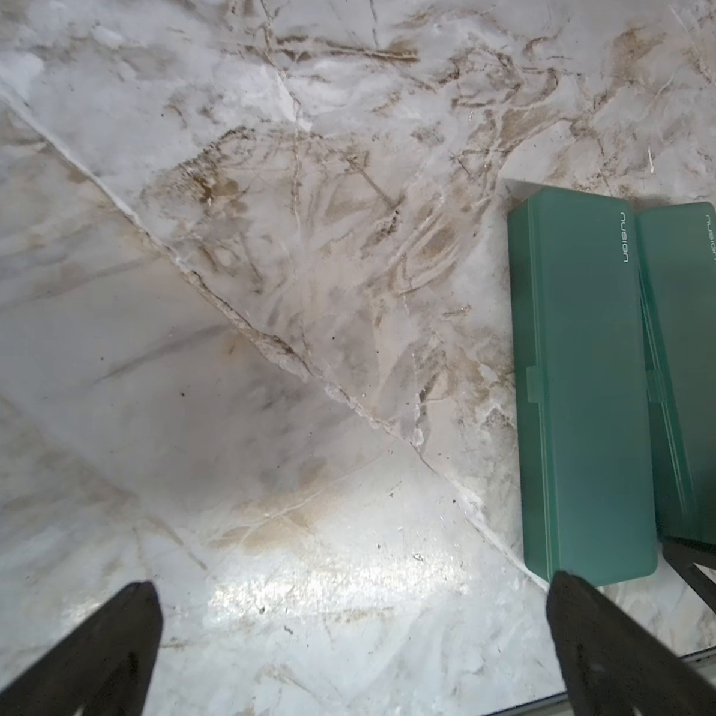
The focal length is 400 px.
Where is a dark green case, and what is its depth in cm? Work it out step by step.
Location: (575, 294)
Endpoints: (517, 389), (645, 382)
Size in the image = sqrt((645 - 517)^2 + (389 - 382)^2) = 128 px
Physical size ≈ 7.1 cm
Depth = focal length * physical size / size in the image = 400 * 7.1 / 128 = 22.2 cm
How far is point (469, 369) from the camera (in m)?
0.218
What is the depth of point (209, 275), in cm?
17.9
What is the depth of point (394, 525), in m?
0.199
